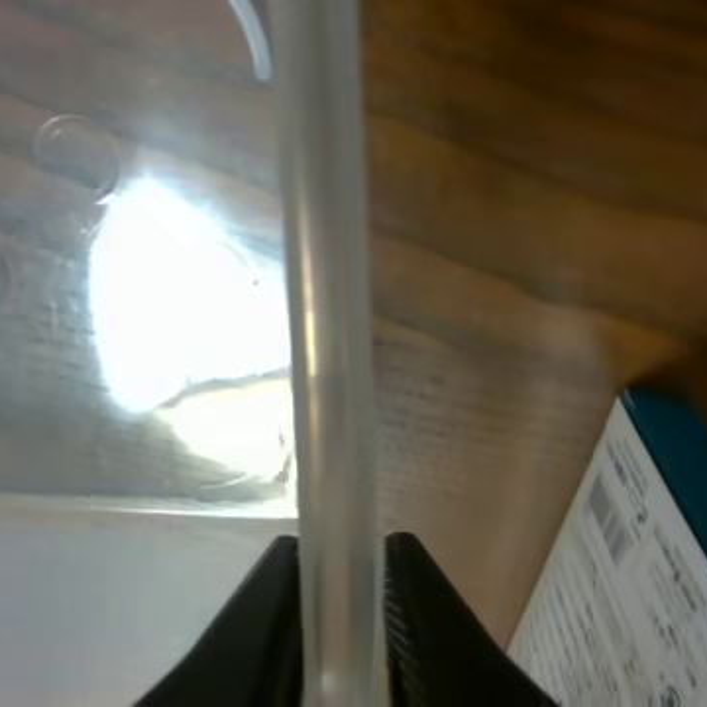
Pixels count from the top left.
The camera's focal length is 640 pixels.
**distance from camera to the blue-and-white box located at (678, 570)?
A: 82 millimeters
B: 194 millimeters
C: 126 millimeters**
C: 126 millimeters

**hand lined up w/ the blue-and-white box located at (678, 570) to within 30 millimeters?
A: No
B: Yes**
A: No

